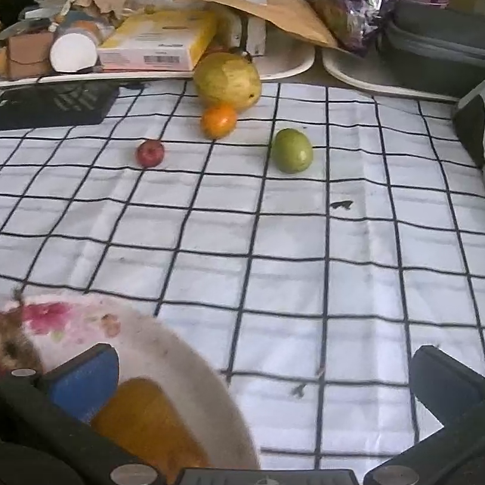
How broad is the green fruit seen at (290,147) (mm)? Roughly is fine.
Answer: Looks like 31 millimeters.
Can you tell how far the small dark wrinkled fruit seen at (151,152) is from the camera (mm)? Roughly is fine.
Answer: About 332 millimeters.
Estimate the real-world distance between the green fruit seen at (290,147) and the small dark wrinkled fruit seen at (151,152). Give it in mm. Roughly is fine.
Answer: 106 millimeters
